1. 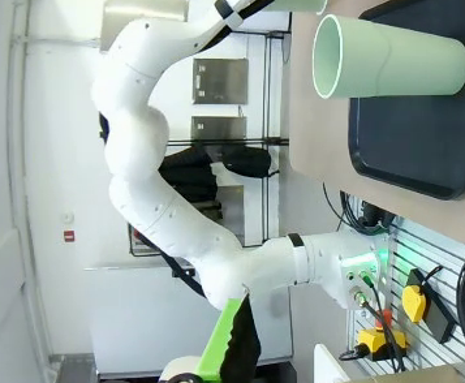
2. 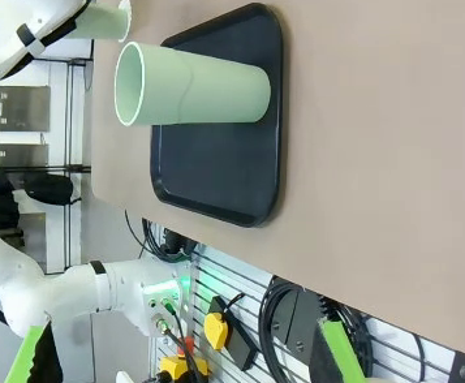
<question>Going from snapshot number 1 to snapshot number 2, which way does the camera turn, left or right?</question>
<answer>Right</answer>
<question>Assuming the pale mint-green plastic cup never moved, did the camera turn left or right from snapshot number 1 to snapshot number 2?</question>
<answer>Right</answer>
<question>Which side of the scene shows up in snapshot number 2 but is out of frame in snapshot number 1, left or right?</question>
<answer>Right</answer>
